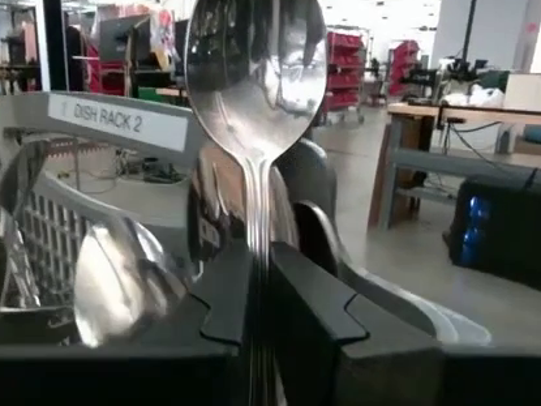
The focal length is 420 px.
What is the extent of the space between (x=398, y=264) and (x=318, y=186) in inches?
95.90

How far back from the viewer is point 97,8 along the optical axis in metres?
4.72

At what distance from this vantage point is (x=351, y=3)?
584.3cm

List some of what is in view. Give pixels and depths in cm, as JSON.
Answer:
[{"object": "shiny spoon", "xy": [256, 38], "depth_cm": 10.8}]

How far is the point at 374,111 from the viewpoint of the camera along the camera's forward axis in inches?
286.60

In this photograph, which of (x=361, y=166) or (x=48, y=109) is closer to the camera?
(x=48, y=109)

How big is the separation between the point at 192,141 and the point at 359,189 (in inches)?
145.98

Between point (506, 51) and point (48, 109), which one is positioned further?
point (506, 51)

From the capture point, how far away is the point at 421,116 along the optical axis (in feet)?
9.17

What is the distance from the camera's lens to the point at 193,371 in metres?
0.03

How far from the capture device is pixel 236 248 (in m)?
0.10

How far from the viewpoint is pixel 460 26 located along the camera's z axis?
16.867ft

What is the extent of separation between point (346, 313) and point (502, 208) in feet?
8.23

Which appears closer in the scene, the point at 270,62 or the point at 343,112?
the point at 270,62

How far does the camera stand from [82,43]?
4.41 metres

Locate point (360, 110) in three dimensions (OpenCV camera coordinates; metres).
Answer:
(1.441, -1.517, 7.134)

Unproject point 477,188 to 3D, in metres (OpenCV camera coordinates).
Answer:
(1.058, -0.077, 2.346)

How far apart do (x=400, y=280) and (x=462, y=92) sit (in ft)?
3.89
